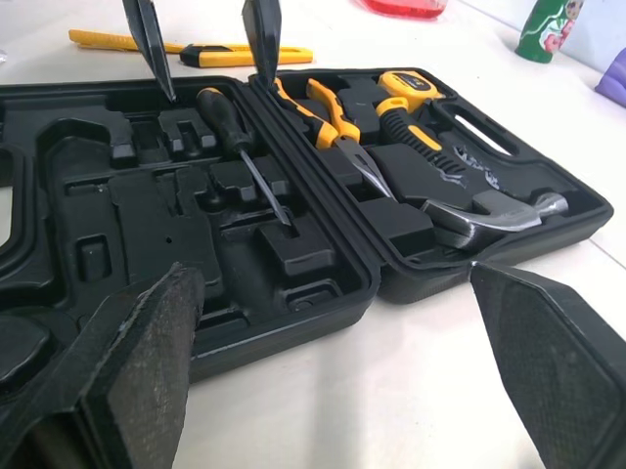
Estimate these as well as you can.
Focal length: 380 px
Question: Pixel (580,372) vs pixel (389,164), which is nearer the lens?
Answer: Pixel (580,372)

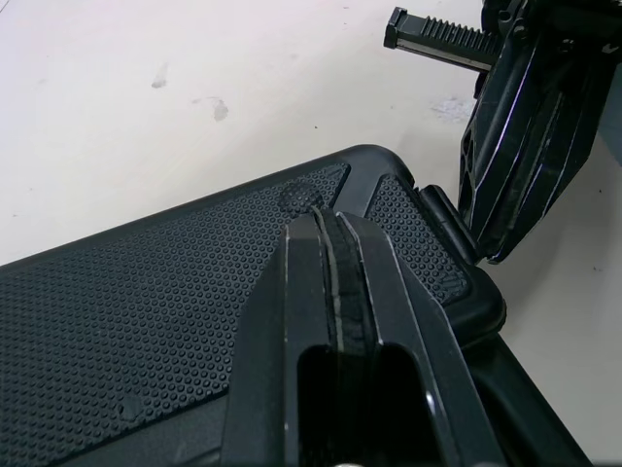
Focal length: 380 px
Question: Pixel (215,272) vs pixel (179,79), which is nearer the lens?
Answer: Pixel (215,272)

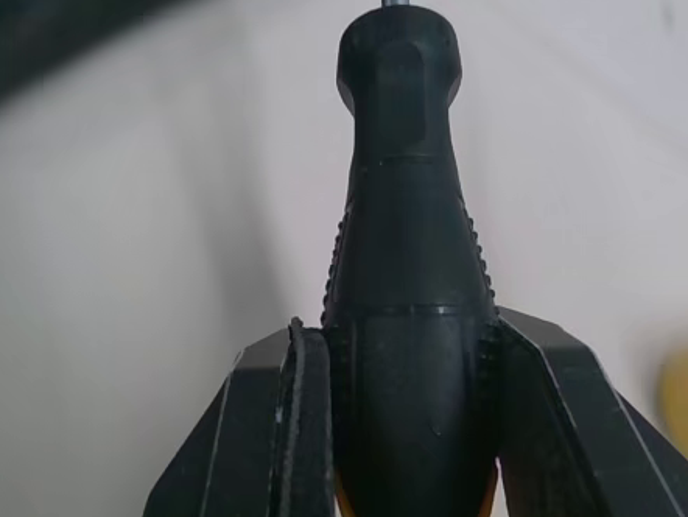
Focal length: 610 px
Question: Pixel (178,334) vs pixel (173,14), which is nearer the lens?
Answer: Pixel (178,334)

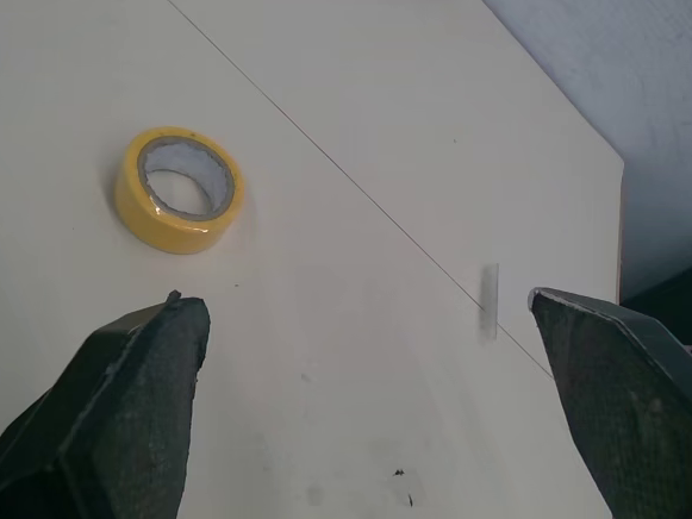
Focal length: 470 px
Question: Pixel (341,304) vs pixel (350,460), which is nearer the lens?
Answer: Pixel (350,460)

